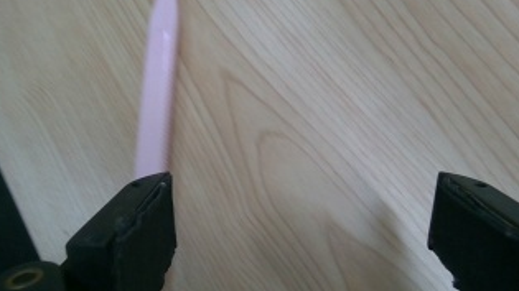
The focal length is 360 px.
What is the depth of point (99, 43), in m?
0.156
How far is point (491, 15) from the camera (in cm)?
14.1
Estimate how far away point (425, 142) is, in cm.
13.5
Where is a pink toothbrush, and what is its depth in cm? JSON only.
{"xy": [162, 50], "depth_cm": 14.8}
